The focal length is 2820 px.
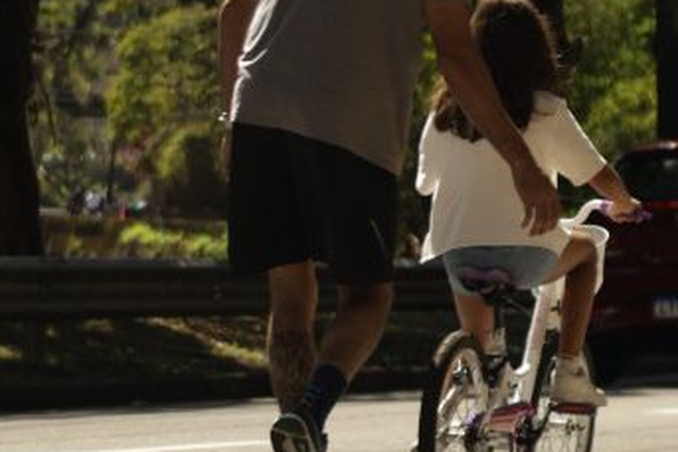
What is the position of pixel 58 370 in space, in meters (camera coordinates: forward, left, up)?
(16.72, 1.66, -0.85)

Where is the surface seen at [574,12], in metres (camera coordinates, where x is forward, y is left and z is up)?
(37.60, -3.15, 2.86)

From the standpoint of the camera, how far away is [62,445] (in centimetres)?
1132

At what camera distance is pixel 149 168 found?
229 feet

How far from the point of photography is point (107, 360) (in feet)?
56.7

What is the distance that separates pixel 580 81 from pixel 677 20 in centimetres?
1049

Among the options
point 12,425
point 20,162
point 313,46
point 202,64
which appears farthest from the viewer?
point 202,64

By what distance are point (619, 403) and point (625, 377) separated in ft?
15.1

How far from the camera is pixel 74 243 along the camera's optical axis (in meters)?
79.9

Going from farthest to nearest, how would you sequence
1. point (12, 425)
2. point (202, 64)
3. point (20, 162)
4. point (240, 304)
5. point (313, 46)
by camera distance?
1. point (202, 64)
2. point (20, 162)
3. point (240, 304)
4. point (12, 425)
5. point (313, 46)

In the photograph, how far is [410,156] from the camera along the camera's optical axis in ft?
122

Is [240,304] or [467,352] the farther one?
[240,304]

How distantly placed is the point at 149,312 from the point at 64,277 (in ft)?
2.48

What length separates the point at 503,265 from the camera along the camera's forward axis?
8.43m

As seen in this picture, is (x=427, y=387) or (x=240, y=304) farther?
(x=240, y=304)

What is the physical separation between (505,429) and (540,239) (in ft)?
1.91

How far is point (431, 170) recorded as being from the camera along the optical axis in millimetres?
8650

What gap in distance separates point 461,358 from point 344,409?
21.4 feet

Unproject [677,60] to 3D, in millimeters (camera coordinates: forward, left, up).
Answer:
(24521, -2952, 1450)

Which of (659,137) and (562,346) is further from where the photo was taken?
(659,137)

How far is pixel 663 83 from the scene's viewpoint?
24684 mm

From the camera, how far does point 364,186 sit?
301 inches

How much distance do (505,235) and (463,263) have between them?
0.15m
